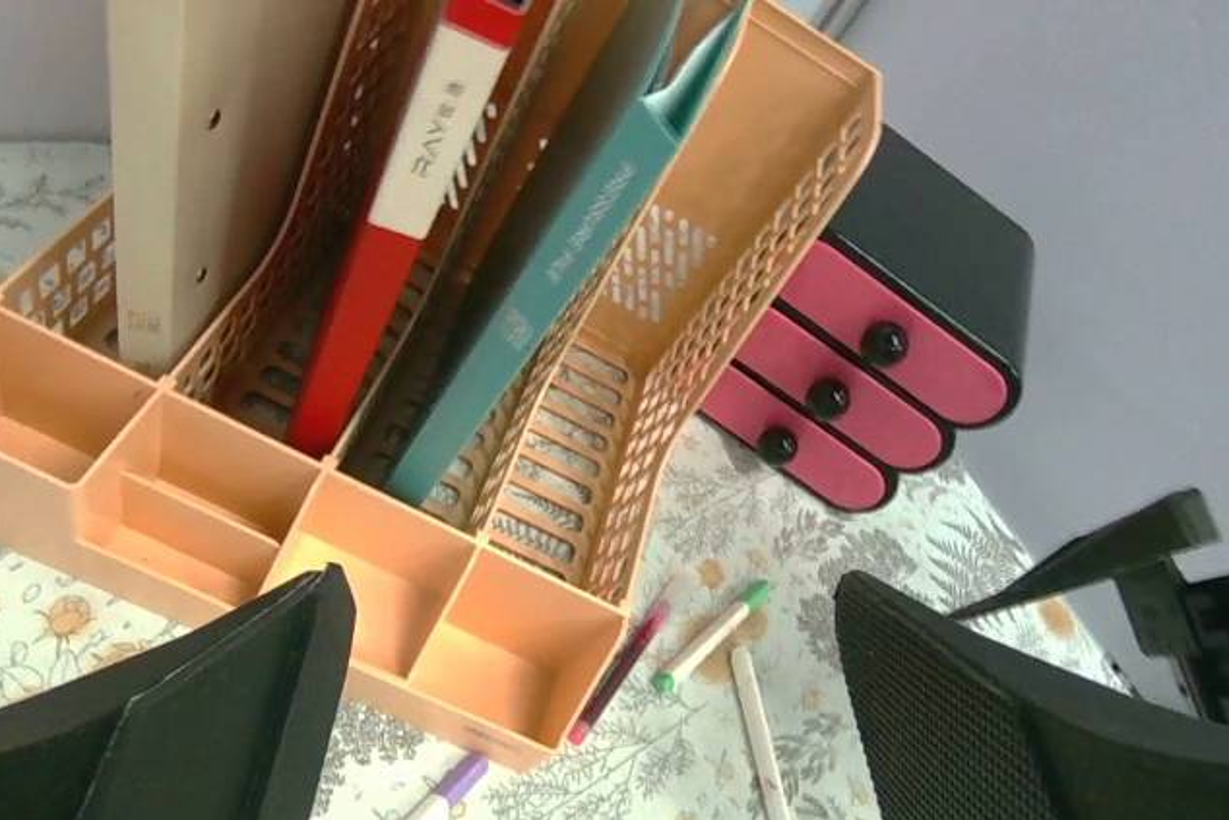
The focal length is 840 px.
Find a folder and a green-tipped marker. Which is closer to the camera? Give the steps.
Folder: at (388, 262), depth ≈ 31.2 cm
Green-tipped marker: at (753, 599), depth ≈ 56.4 cm
Comparison: 31.2 < 56.4
Closer: folder
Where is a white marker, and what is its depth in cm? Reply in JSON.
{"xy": [749, 693], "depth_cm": 52.6}
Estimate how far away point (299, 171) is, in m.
0.44
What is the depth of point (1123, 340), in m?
0.72
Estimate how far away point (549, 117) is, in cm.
50.2
